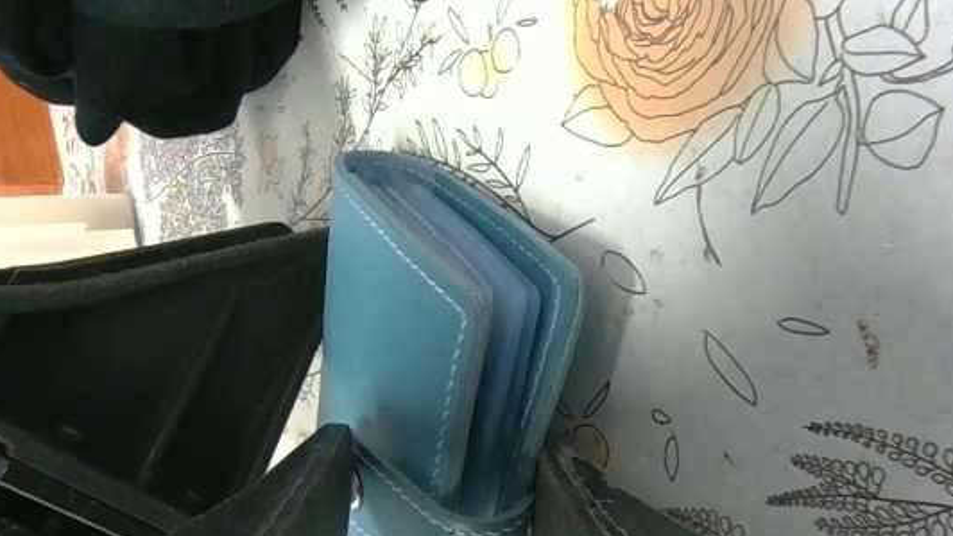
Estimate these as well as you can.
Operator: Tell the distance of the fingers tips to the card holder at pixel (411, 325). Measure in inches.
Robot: around 1.0 in
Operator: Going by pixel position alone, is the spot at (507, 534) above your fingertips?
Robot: no
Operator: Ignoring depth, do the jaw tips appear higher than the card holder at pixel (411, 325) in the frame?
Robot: no
